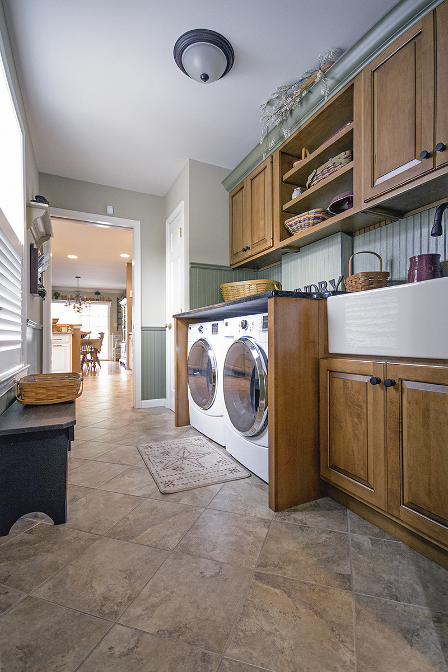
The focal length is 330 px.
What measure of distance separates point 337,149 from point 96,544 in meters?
2.42

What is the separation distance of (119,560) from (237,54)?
8.38ft

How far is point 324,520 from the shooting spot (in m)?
1.37

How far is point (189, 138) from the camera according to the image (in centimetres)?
271

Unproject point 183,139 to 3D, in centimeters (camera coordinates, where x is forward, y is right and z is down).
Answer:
(273, -34, -165)

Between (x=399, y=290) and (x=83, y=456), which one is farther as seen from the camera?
(x=83, y=456)

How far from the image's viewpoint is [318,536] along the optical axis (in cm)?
125

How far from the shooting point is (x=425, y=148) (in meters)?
1.39

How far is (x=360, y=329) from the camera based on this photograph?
1325 millimetres

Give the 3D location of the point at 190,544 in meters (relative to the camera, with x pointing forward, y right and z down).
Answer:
(1.21, -0.12, 0.78)

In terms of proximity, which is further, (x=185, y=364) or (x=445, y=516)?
(x=185, y=364)

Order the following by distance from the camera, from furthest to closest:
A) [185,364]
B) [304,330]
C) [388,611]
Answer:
[185,364] > [304,330] > [388,611]

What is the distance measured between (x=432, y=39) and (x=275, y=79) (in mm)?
982

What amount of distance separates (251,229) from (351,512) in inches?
86.9

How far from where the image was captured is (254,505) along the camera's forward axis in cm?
149

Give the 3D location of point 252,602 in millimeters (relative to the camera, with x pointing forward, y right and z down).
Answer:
(940, 83, 770)

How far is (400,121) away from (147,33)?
139cm

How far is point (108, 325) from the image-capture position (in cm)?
1147

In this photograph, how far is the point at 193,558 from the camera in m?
1.14

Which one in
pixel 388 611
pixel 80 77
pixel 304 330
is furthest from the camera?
pixel 80 77

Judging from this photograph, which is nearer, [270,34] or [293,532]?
[293,532]

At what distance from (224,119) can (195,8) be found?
2.89 feet

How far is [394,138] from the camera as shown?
1.53m
